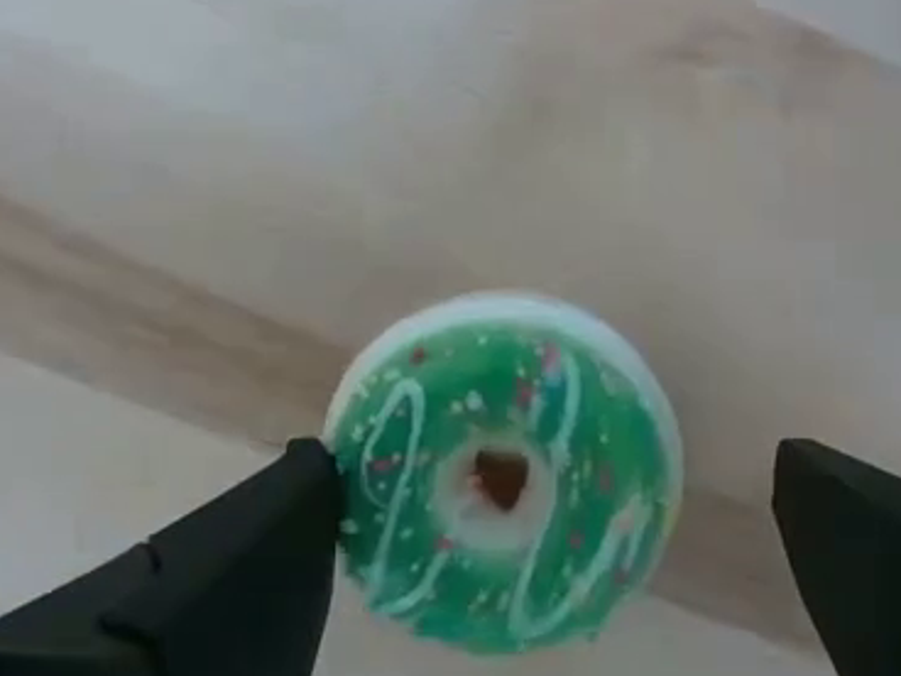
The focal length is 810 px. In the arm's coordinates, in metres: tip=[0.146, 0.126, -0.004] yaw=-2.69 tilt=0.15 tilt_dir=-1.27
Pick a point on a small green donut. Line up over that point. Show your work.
Small green donut: at (503, 471)
Going straight down, the gripper lands at: (562, 473)
Error right in the image: about -0.009 m
Error up in the image: about 0.002 m
Image right, in the arm's axes = (cos(yaw), sin(yaw)) = (cos(-2.69), sin(-2.69)) = (-0.900, -0.436)
Image up, in the arm's axes = (-sin(yaw), cos(yaw)) = (0.436, -0.900)
Move = error right * image right + error up * image up = -0.009 * (-0.900, -0.436) + 0.002 * (0.436, -0.900) = (0.009, 0.002) m
Goal = tip + move = (0.146, 0.126) + (0.009, 0.002) = (0.155, 0.128) m
Distance to move = sqrt(0.009^2 + 0.002^2) = 0.009 m
Lined up to begin with (within 0.02 m)? 0.009 < 0.02, so yes
